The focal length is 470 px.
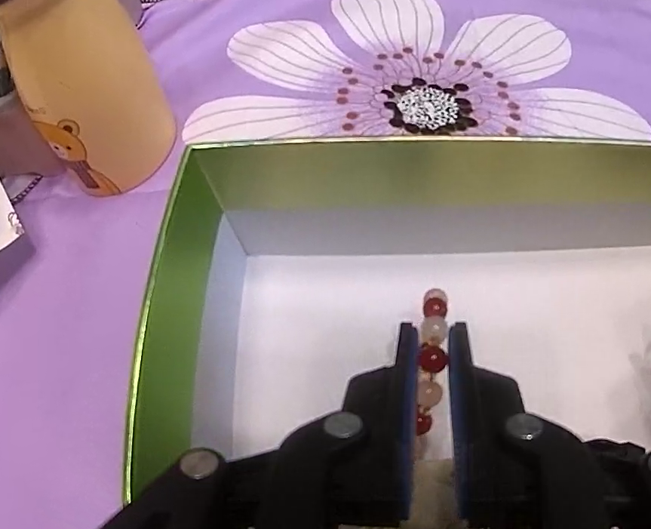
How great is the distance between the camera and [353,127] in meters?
0.23

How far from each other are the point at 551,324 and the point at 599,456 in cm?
11.3

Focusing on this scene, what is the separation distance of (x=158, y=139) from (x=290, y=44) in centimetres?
10.5

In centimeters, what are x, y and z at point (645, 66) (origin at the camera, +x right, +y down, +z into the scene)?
(21.2, -13.4, 23.7)

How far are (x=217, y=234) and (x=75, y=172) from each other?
113 millimetres

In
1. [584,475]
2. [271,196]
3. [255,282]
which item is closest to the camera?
[584,475]

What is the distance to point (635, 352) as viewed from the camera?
0.16 metres

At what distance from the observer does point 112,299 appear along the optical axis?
202 millimetres

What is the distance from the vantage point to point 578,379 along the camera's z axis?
0.521ft

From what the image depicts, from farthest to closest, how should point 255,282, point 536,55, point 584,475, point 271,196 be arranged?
point 536,55
point 255,282
point 271,196
point 584,475

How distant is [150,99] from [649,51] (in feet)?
1.07

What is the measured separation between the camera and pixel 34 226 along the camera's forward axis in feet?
0.74

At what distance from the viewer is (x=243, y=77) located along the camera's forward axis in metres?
0.26

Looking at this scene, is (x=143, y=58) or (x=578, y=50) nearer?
(x=143, y=58)

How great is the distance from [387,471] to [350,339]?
108 millimetres

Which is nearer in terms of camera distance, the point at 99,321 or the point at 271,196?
the point at 271,196

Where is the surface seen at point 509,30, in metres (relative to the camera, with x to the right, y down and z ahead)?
(0.117, -0.155, 0.260)

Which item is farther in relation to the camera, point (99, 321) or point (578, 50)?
point (578, 50)

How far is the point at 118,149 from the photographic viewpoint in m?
0.21

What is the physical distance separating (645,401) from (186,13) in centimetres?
36.7

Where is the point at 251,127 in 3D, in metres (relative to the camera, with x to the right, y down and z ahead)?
(-0.042, -0.072, 0.240)

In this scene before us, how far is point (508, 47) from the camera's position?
9.93 inches

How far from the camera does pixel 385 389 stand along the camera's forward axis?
0.305 feet
